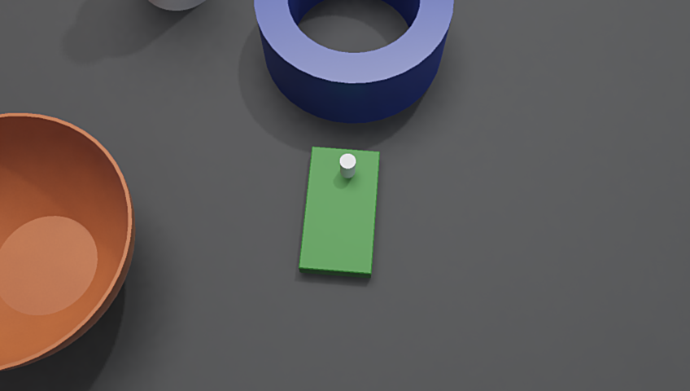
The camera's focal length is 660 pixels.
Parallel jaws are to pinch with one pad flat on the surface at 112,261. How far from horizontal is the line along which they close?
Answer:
43 degrees
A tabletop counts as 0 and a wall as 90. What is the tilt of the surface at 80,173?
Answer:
53 degrees
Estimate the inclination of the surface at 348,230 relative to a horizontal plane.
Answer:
0 degrees
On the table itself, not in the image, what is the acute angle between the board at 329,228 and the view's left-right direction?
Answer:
85 degrees
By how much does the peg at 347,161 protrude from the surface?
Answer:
1.4cm
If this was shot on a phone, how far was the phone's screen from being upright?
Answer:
69 degrees
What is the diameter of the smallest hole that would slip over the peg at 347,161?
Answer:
0.9cm
